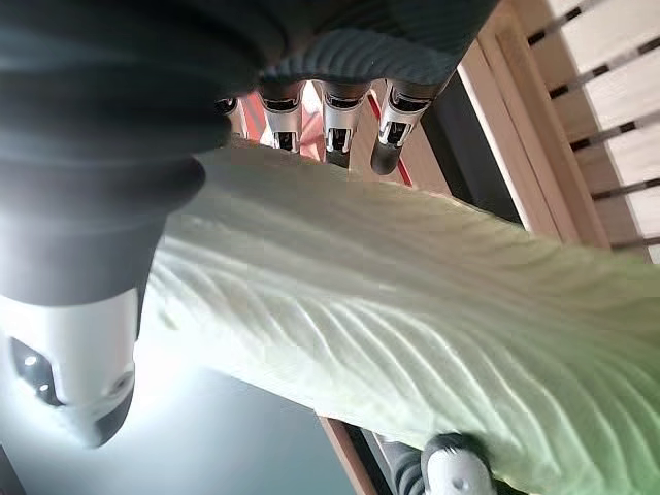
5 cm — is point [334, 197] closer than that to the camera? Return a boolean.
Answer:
false
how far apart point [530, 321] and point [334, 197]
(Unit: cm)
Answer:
6.4
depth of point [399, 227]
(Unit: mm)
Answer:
92
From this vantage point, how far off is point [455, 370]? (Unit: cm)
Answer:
9.1
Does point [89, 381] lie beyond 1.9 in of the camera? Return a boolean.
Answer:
true
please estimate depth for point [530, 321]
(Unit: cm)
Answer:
9.0
